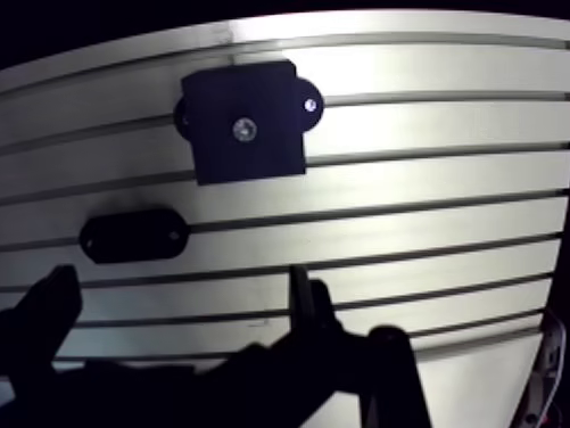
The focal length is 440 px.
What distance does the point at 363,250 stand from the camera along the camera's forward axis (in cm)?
39.9

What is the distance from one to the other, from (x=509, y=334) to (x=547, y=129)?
0.243m

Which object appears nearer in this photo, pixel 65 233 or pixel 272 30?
pixel 272 30

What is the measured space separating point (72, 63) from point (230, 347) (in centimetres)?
31.8

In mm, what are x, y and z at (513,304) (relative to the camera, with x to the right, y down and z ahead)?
(260, 100, 438)

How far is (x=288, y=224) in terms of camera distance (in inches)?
15.15

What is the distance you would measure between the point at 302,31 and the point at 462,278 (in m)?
0.284

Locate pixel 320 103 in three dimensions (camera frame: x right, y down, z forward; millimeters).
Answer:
(28, -87, 335)

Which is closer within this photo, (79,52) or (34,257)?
(79,52)

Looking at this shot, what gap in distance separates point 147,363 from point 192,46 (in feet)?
1.091

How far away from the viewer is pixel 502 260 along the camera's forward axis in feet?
1.356

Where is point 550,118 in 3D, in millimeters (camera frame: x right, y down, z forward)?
(254, -92, 354)

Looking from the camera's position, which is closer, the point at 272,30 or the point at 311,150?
the point at 272,30

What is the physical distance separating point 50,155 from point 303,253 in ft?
0.810

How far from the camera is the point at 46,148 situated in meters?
0.343

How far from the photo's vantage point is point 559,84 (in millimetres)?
340

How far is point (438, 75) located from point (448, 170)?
86 mm

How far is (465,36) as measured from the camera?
1.080 feet

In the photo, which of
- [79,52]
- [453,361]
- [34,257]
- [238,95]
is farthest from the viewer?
[453,361]

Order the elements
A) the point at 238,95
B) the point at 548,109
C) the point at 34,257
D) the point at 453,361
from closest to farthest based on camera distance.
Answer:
the point at 238,95, the point at 548,109, the point at 34,257, the point at 453,361

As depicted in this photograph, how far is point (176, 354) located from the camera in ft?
1.450

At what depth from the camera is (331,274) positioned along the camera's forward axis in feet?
1.339

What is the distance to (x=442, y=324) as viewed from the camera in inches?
17.36
